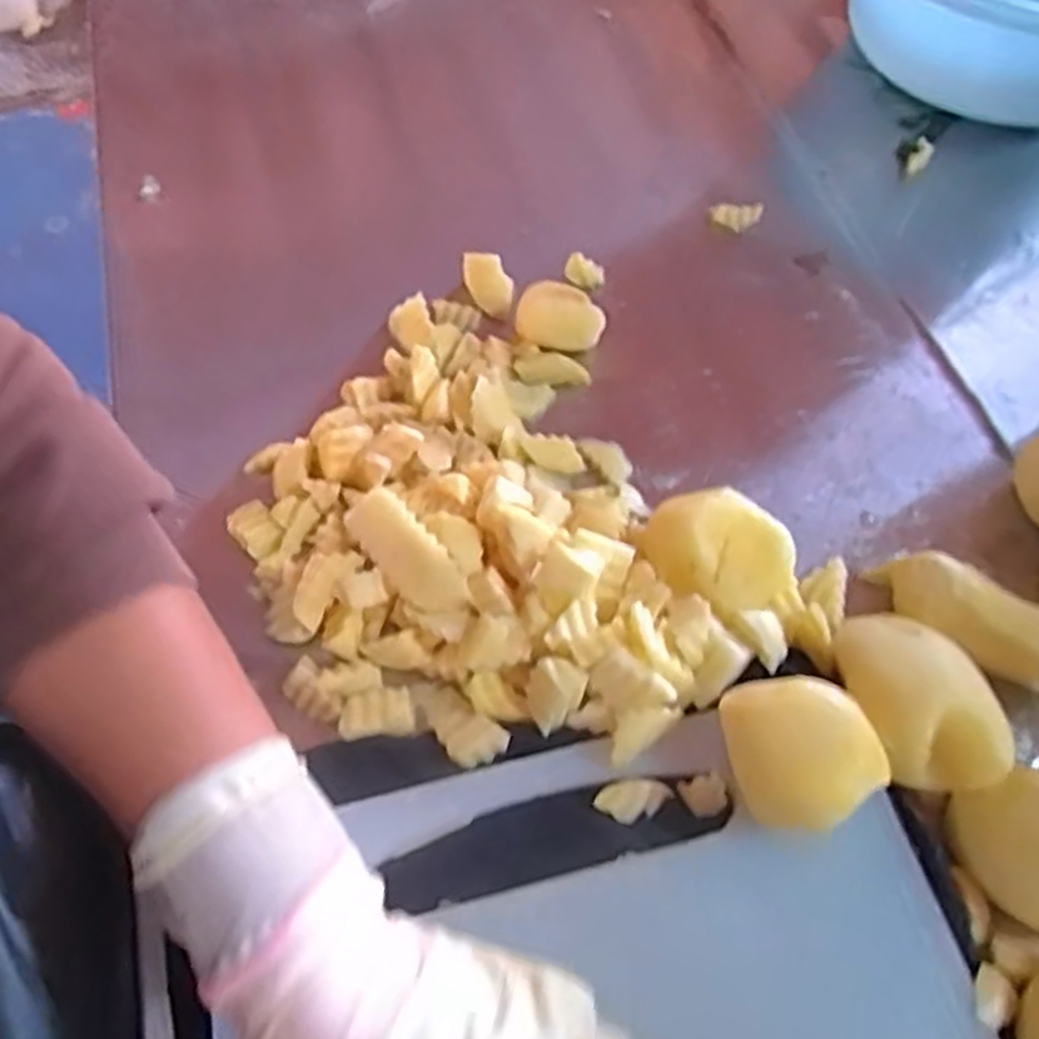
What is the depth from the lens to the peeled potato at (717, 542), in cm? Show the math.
Opposite edges: (639, 546), (795, 546)
True span across the view: about 7.3 cm
Apparent span = 795 - 639 = 156 px
Focal length: about 880 px
Distance = focal length * true span / apparent span = 880 * 7.3 / 156 = 41.2 cm
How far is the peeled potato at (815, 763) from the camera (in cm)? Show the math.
Opposite edges: (726, 753), (885, 753)
True span across the view: about 6.3 cm
Apparent span = 885 - 726 = 159 px
Distance = focal length * true span / apparent span = 880 * 6.3 / 159 = 34.9 cm
